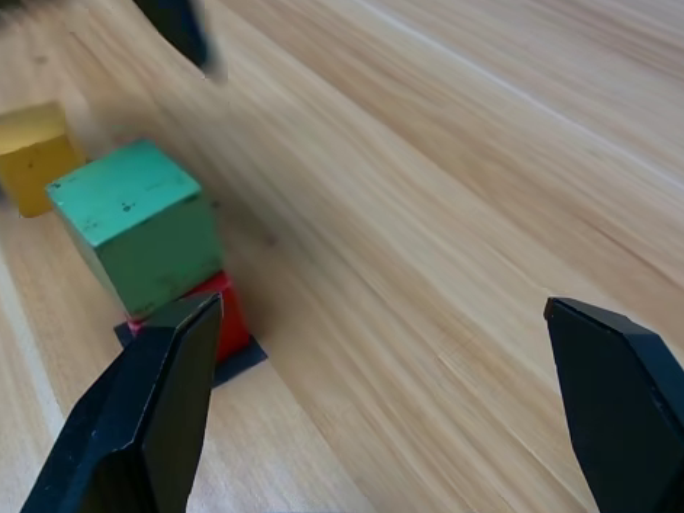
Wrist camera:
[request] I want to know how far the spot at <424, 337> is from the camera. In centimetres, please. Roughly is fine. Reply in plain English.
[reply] The camera's distance to the spot at <424, 337> comes out to 23 cm.
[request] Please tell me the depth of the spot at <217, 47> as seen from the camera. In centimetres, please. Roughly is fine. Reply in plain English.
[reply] From the lens, the spot at <217, 47> is about 41 cm away.
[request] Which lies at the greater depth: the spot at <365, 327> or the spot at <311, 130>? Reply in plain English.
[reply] Between the spot at <311, 130> and the spot at <365, 327>, the one that lies farther from the camera is the spot at <311, 130>.
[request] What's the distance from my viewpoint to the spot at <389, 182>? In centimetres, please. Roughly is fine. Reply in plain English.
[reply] Along the camera's viewing axis, the spot at <389, 182> is 30 cm out.
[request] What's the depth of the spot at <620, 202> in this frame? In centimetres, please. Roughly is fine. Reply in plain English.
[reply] The distance from the camera to the spot at <620, 202> is 28 cm.
